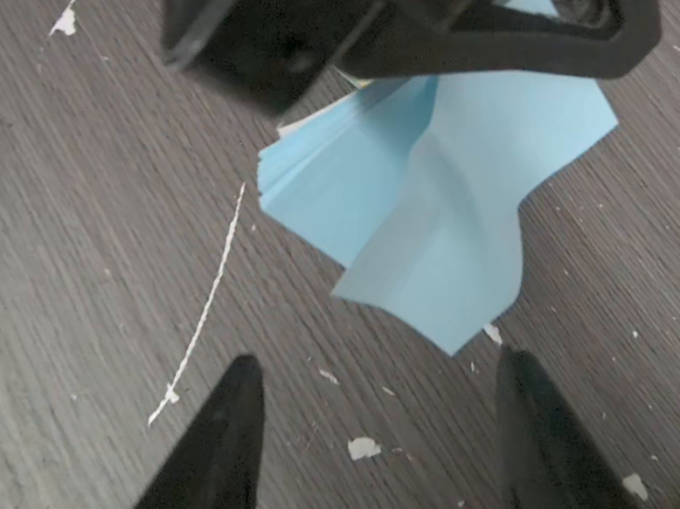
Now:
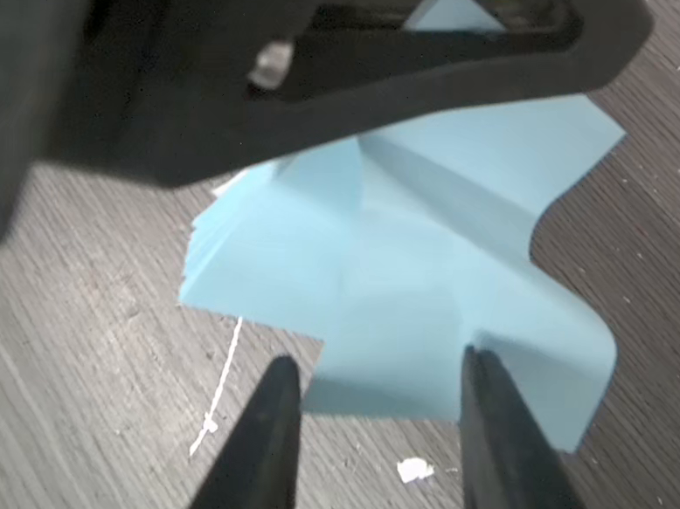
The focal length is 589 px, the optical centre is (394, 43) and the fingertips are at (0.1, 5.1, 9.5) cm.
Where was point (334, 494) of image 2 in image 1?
[287, 469]
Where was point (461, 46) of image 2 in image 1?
[539, 23]
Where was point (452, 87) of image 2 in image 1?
[530, 51]
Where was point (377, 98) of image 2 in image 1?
[490, 44]
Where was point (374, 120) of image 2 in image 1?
[480, 63]
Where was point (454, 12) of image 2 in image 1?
[533, 0]
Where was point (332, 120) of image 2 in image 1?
[463, 63]
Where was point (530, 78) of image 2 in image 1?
[578, 57]
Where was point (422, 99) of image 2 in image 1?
[510, 55]
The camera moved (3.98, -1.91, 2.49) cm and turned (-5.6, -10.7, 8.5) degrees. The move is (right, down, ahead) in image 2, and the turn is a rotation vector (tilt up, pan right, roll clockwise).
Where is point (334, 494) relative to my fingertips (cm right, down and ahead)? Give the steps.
Match in image 1: (287, 469)
Lens distortion: small
Corrected for the turn = (287, 469) rotated by (5.6, 10.7, -8.5) degrees = (456, 387)
Parallax in x = 456 - 334 = 122 px
Pixels from centre = 456 - 394 = 62 px
Depth = (focal length * move right - pixels from centre * move ahead) / parallax = (589 * 3.98 - 62 * 2.49) / 122 = (2344.22 - 154.38) / 122 = 2189.84 / 122 = 17.9 cm
Right of the camera: about -1.8 cm
Down from the camera: about 12.8 cm
Offset = (right, down, depth) - fingertips = (-1.8, 12.8, 17.9) - (0.1, 5.1, 9.5) = (-1.9, 7.7, 8.4) cm
Between the fingers? no
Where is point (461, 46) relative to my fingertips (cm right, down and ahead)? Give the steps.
Match in image 1: (539, 23)
Lens distortion: small
Corrected for the turn = (539, 23) rotated by (5.6, 10.7, -8.5) degrees = (655, -70)
Parallax in x = 655 - 461 = 194 px
Pixels from centre = 655 - 394 = 261 px
Depth = (focal length * move right - pixels from centre * move ahead) / parallax = (589 * 3.98 - 261 * 2.49) / 194 = (2344.22 - 649.89) / 194 = 1694.33 / 194 = 8.7 cm
Right of the camera = (x - centre x) * depth / focal length = (461 - 394) * 8.7 / 589 = 1.0 cm
Down from the camera = (y - centre y) * depth / focal length = (46 - 43) * 8.7 / 589 = 0.0 cm
Offset = (right, down, depth) - fingertips = (1.0, 0.0, 8.7) - (0.1, 5.1, 9.5) = (0.9, -5.1, -0.8) cm
Between the fingers? no
